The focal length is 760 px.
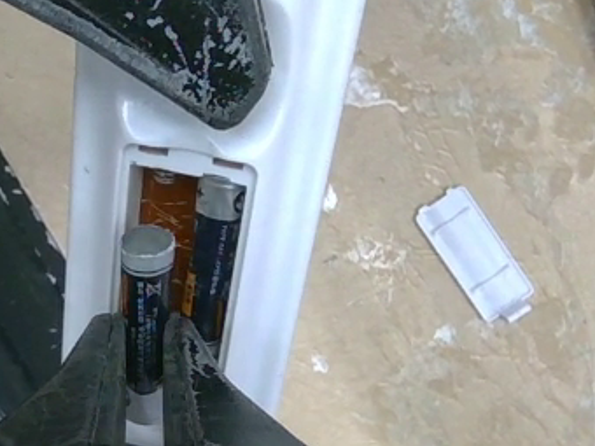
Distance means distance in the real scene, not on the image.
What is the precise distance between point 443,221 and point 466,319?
4.3 centimetres

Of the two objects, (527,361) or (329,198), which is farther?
(527,361)

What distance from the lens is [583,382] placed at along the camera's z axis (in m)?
0.350

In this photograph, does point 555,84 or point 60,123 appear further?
point 555,84

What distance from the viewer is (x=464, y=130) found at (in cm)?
32.6

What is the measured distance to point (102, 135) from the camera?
135 mm

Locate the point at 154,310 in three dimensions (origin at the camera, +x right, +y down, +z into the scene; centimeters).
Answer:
(-2.5, 1.5, 13.0)

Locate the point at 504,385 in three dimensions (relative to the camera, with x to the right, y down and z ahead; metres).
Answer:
(0.085, 0.069, 0.345)

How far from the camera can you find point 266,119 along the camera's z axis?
0.129m

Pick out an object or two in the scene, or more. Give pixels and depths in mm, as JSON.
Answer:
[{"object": "remote", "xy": [312, 34], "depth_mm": 123}]

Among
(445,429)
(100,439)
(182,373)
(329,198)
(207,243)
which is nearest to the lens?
(100,439)

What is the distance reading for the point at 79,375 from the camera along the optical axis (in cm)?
10.3

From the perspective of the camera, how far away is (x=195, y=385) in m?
0.102

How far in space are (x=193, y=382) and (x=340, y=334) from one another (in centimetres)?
23.2

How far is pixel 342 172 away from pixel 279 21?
20.1cm

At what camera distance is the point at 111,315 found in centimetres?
13.6

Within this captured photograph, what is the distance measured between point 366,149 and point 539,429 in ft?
0.468

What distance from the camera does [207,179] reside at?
13.7cm
